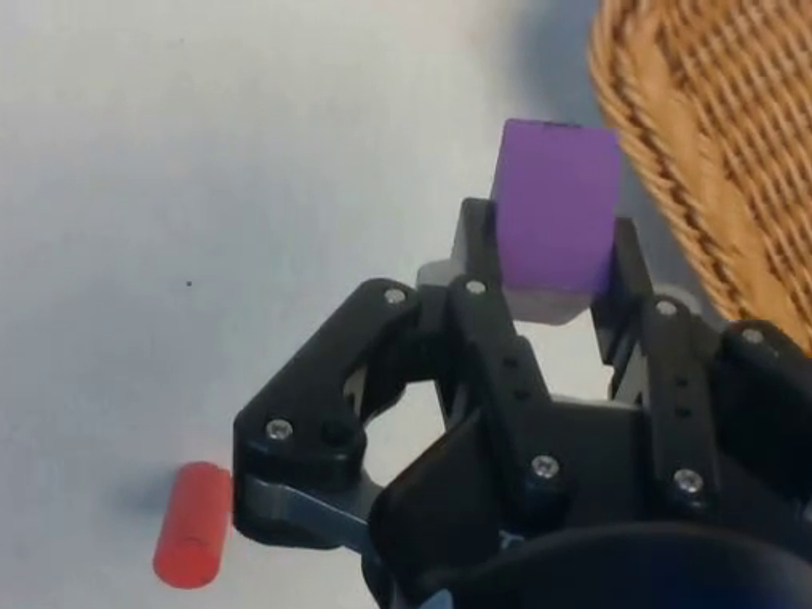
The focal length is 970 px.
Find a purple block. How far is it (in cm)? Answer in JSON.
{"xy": [557, 214], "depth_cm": 20.8}
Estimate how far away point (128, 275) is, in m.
0.417
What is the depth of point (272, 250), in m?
0.413
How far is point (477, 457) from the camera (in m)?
0.146
